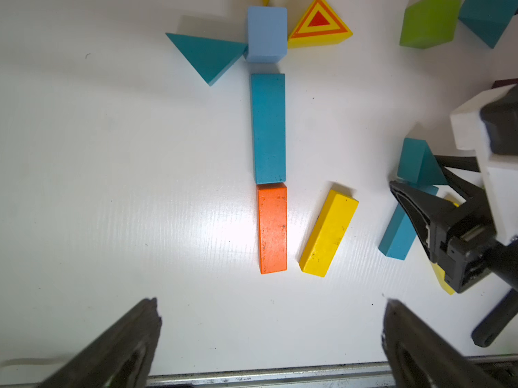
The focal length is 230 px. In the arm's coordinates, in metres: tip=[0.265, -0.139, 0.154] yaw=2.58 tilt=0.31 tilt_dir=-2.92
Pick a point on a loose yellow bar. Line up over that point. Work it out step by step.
Loose yellow bar: at (329, 233)
Spot straight below the gripper: (239, 198)
Error right in the image ≈ 0.092 m
Error up in the image ≈ -0.040 m
Image right, in the arm's axes = (cos(yaw), sin(yaw)) = (cos(2.58), sin(2.58)) = (-0.846, 0.533)
Image up, in the arm's axes = (-sin(yaw), cos(yaw)) = (-0.533, -0.846)
Move = error right × image right + error up × image up = 0.092 × (-0.846, 0.533) + (-0.040) × (-0.533, -0.846) = (-0.057, 0.083) m
New position = tip + move = (0.265, -0.139) + (-0.057, 0.083) = (0.208, -0.056) m
Distance to move = √((-0.057)² + 0.083²) = 0.101 m
Lined up before the move (within 0.02 m)? 0.101 ≥ 0.02, so no
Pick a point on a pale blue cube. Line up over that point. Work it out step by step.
Pale blue cube: at (267, 33)
Spot straight below the gripper: (239, 198)
Error right in the image ≈ 0.022 m
Error up in the image ≈ 0.130 m
Image right, in the arm's axes = (cos(yaw), sin(yaw)) = (cos(2.58), sin(2.58)) = (-0.846, 0.533)
Image up, in the arm's axes = (-sin(yaw), cos(yaw)) = (-0.533, -0.846)
Move = error right × image right + error up × image up = 0.022 × (-0.846, 0.533) + 0.130 × (-0.533, -0.846) = (-0.088, -0.098) m
New position = tip + move = (0.265, -0.139) + (-0.088, -0.098) = (0.177, -0.237) m
Distance to move = √((-0.088)² + (-0.098)²) = 0.132 m
Lined up before the move (within 0.02 m)? 0.132 ≥ 0.02, so no
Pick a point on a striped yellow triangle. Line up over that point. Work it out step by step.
Striped yellow triangle: at (318, 24)
Spot straight below the gripper: (239, 198)
Error right in the image ≈ 0.062 m
Error up in the image ≈ 0.137 m
Image right, in the arm's axes = (cos(yaw), sin(yaw)) = (cos(2.58), sin(2.58)) = (-0.846, 0.533)
Image up, in the arm's axes = (-sin(yaw), cos(yaw)) = (-0.533, -0.846)
Move = error right × image right + error up × image up = 0.062 × (-0.846, 0.533) + 0.137 × (-0.533, -0.846) = (-0.125, -0.083) m
New position = tip + move = (0.265, -0.139) + (-0.125, -0.083) = (0.140, -0.222) m
Distance to move = √((-0.125)² + (-0.083)²) = 0.150 m
Lined up before the move (within 0.02 m)? 0.150 ≥ 0.02, so no
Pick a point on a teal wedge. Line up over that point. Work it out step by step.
Teal wedge: at (207, 54)
Spot straight below the gripper: (239, 198)
Error right in the image ≈ -0.022 m
Error up in the image ≈ 0.115 m
Image right, in the arm's axes = (cos(yaw), sin(yaw)) = (cos(2.58), sin(2.58)) = (-0.846, 0.533)
Image up, in the arm's axes = (-sin(yaw), cos(yaw)) = (-0.533, -0.846)
Move = error right × image right + error up × image up = -0.022 × (-0.846, 0.533) + 0.115 × (-0.533, -0.846) = (-0.043, -0.109) m
New position = tip + move = (0.265, -0.139) + (-0.043, -0.109) = (0.222, -0.248) m
Distance to move = √((-0.043)² + (-0.109)²) = 0.117 m
Lined up before the move (within 0.02 m)? 0.117 ≥ 0.02, so no
